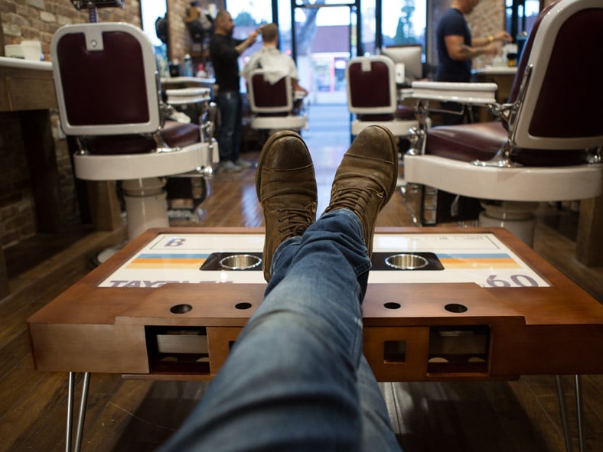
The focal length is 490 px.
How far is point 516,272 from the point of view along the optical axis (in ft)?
3.76

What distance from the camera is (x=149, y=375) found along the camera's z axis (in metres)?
0.85

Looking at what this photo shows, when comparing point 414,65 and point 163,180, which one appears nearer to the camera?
point 163,180

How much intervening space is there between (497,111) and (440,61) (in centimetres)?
210

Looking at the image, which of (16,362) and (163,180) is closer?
(16,362)

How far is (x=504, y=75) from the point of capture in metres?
2.98

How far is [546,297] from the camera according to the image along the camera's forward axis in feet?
3.10

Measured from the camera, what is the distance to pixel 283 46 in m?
8.09

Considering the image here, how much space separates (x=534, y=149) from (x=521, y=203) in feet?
0.81

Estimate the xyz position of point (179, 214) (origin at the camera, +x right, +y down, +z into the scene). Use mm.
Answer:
(-740, -70, 3008)

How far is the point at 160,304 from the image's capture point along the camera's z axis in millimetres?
893

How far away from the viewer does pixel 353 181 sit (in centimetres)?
109

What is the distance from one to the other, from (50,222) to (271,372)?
2.86 metres

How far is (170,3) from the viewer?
555cm

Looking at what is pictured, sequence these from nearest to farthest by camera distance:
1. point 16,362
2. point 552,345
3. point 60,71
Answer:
point 552,345 → point 16,362 → point 60,71

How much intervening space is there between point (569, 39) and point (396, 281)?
0.82 m

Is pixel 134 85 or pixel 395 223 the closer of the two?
pixel 134 85

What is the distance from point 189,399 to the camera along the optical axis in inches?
50.8

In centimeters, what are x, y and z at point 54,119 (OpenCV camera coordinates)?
(-145, -63, 293)

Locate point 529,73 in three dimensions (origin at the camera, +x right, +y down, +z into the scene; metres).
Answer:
(0.64, -0.43, 1.36)

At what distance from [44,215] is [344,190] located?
242 cm

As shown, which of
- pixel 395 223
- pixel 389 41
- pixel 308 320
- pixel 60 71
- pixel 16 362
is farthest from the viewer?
pixel 389 41

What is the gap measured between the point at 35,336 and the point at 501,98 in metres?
2.96
